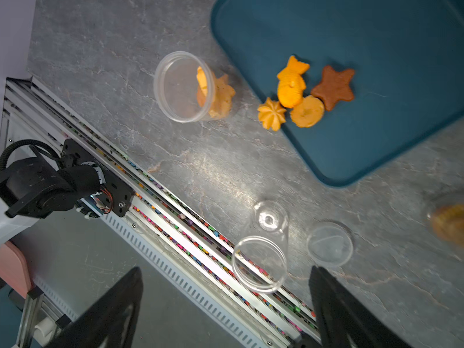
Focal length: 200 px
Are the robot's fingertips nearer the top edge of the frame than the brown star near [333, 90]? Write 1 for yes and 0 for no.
0.
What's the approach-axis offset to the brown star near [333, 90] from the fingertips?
The along-axis distance from the fingertips to the brown star near [333, 90] works out to 0.202 metres.
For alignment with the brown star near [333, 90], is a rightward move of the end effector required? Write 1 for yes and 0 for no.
1
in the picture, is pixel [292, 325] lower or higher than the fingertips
Pixel [292, 325] is lower in the picture.
